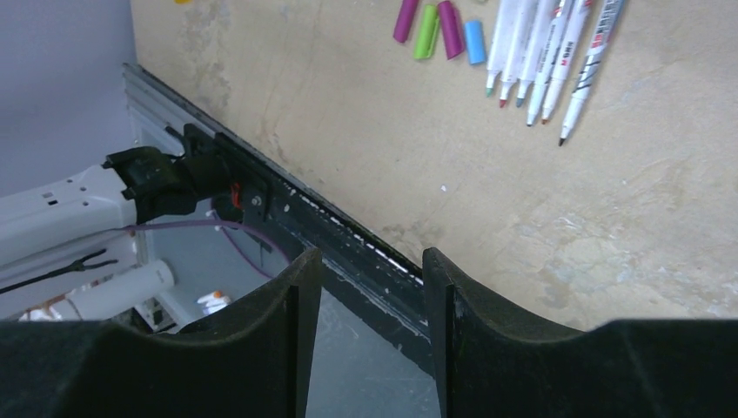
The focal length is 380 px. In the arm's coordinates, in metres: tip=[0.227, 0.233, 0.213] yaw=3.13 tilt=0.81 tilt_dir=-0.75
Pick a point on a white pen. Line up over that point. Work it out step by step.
White pen: at (582, 84)
Going straight down, the gripper lands at: (528, 157)
Gap right in the picture ≈ 0.031 m
Gap up in the picture ≈ 0.057 m
Picture right, in the arm's axes = (cos(yaw), sin(yaw)) = (cos(3.13), sin(3.13)) = (-1.000, 0.012)
Picture up, in the arm's axes = (-sin(yaw), cos(yaw)) = (-0.012, -1.000)
Move = gap right * picture right + gap up * picture up = 0.031 * (-1.000, 0.012) + 0.057 * (-0.012, -1.000) = (-0.032, -0.057) m
Goal = tip + move = (0.227, 0.233) + (-0.032, -0.057) = (0.195, 0.176) m
Distance to move = sqrt((-0.032)^2 + (-0.057)^2) = 0.065 m
Lined up already (within 0.02 m)? 0.065 >= 0.02, so no
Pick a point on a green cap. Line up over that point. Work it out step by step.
Green cap: at (429, 26)
Going straight down, the gripper lands at: (528, 157)
Gap right in the picture ≈ -0.088 m
Gap up in the picture ≈ 0.098 m
Picture right, in the arm's axes = (cos(yaw), sin(yaw)) = (cos(3.13), sin(3.13)) = (-1.000, 0.012)
Picture up, in the arm's axes = (-sin(yaw), cos(yaw)) = (-0.012, -1.000)
Move = gap right * picture right + gap up * picture up = -0.088 * (-1.000, 0.012) + 0.098 * (-0.012, -1.000) = (0.087, -0.099) m
Goal = tip + move = (0.227, 0.233) + (0.087, -0.099) = (0.314, 0.134) m
Distance to move = sqrt(0.087^2 + (-0.099)^2) = 0.132 m
Lined up already (within 0.02 m)? 0.132 >= 0.02, so no
